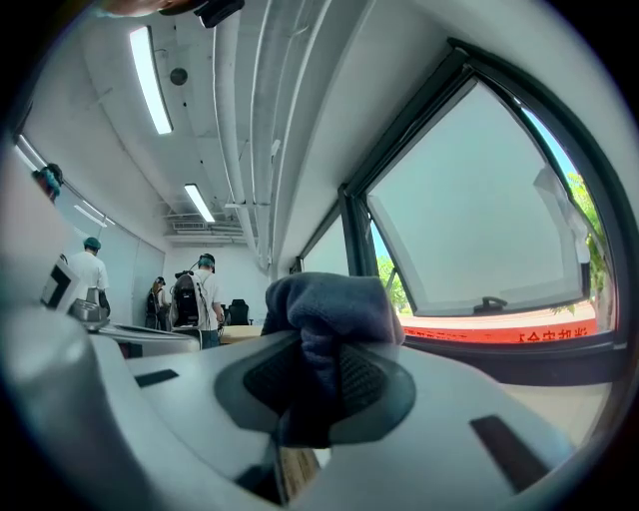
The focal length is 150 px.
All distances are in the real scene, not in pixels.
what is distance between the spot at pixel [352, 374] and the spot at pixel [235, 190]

roughly 146.6 centimetres

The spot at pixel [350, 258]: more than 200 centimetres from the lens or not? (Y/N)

N

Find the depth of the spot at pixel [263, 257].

roughly 319.7 centimetres

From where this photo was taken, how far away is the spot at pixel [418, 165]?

roughly 56.1 centimetres

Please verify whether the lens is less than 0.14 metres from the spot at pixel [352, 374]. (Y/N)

Y

